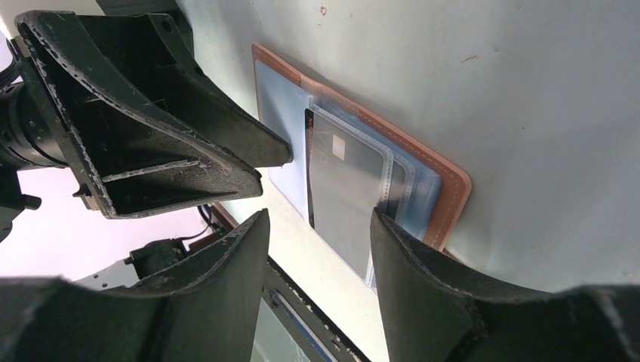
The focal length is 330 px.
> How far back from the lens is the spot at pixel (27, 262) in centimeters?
approx. 62.7 cm
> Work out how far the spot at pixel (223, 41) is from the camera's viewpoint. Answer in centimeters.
approx. 25.1 cm
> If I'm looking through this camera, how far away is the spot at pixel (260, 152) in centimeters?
approx. 20.0 cm
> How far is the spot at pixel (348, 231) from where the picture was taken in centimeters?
approx. 17.6 cm
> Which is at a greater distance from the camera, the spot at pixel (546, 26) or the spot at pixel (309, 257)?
the spot at pixel (309, 257)
